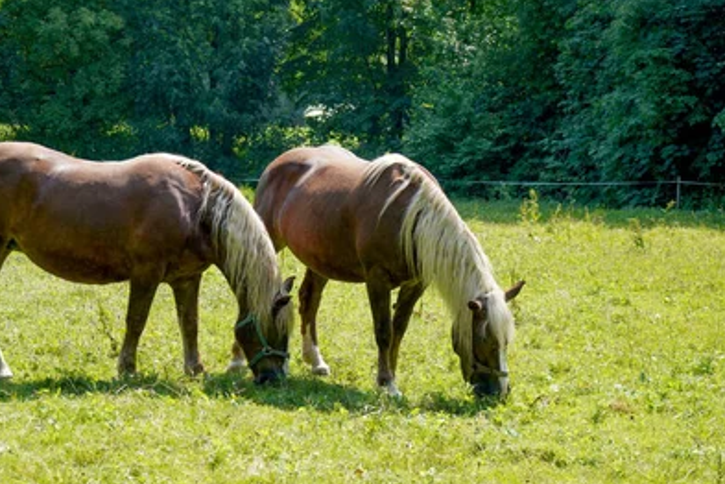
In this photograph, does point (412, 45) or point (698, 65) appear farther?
point (412, 45)

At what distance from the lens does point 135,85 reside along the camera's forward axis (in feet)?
115

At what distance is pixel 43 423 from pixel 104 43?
1191 inches

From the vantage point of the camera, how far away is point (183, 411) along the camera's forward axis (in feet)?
21.8

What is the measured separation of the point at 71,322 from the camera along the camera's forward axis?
9959mm

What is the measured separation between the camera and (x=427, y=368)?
29.2ft

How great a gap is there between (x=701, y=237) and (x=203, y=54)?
72.6 feet

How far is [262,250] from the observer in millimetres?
7720

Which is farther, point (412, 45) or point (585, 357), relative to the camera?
point (412, 45)

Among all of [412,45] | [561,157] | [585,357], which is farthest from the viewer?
[412,45]

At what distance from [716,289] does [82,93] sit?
87.0 ft

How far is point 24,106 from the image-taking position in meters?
34.3

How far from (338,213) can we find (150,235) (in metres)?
1.71

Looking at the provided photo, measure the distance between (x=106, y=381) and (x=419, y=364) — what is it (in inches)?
116

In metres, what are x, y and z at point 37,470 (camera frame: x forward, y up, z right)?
(5.26, -1.25, -1.79)

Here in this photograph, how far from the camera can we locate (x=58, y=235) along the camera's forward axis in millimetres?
7745

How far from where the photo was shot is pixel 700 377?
339 inches

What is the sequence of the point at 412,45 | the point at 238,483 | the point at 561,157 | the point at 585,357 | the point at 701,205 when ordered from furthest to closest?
the point at 412,45, the point at 561,157, the point at 701,205, the point at 585,357, the point at 238,483

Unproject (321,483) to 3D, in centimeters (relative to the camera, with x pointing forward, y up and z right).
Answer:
(551, -137, -23)

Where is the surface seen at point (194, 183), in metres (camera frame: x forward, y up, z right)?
(7.89, 0.47, -1.35)

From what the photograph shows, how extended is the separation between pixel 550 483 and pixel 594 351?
4.00 m

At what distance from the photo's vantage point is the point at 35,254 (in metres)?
7.89

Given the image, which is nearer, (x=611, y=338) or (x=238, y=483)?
(x=238, y=483)
